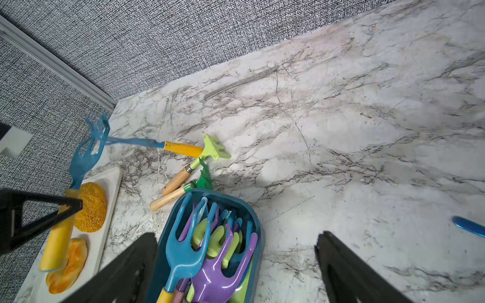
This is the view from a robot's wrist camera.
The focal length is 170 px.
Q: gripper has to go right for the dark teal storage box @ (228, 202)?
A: no
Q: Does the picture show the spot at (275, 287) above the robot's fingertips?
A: no
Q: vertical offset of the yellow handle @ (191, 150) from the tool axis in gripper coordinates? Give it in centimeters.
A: down by 9.5 centimeters
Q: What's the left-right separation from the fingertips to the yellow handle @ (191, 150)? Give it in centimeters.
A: left by 10.7 centimeters
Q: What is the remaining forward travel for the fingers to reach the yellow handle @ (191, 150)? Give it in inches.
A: 11.2 inches
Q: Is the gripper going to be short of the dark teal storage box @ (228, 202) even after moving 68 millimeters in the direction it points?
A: yes
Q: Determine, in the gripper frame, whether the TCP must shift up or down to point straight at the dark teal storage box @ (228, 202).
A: down
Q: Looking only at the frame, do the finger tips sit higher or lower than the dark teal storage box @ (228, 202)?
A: lower
